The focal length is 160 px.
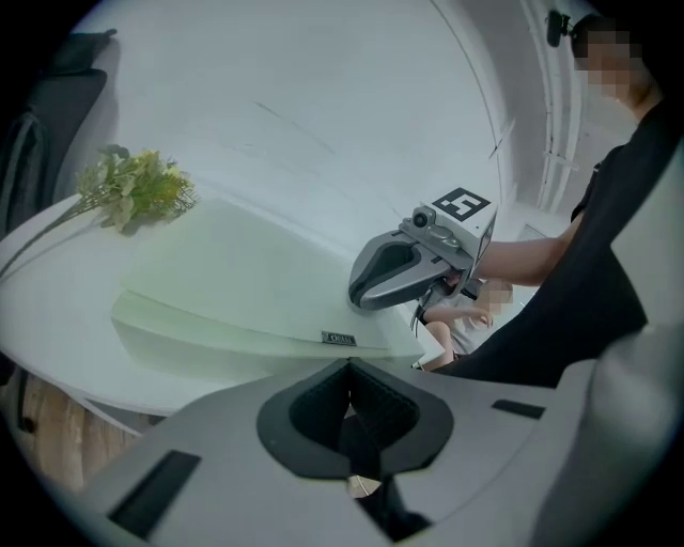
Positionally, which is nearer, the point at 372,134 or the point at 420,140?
the point at 372,134

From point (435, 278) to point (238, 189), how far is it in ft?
2.05

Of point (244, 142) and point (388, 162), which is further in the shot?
point (388, 162)

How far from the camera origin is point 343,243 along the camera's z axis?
2.616 feet

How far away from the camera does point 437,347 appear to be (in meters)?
0.43

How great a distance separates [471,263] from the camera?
14.5 centimetres

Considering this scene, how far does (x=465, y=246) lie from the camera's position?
14.9cm

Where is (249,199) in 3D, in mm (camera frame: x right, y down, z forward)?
(-334, -269, 498)

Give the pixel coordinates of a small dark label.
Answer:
[339, 339]

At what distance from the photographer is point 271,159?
0.45m

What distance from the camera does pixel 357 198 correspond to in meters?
0.68

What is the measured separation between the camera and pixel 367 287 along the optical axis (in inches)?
5.93

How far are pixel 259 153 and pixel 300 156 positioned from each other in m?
0.14

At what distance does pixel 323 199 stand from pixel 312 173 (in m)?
0.11

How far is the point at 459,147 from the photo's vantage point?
696 mm

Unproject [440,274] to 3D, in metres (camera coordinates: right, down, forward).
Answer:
(0.099, 0.000, 0.149)

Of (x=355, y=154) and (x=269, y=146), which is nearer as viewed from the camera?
(x=269, y=146)

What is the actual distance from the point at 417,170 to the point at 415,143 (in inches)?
5.37
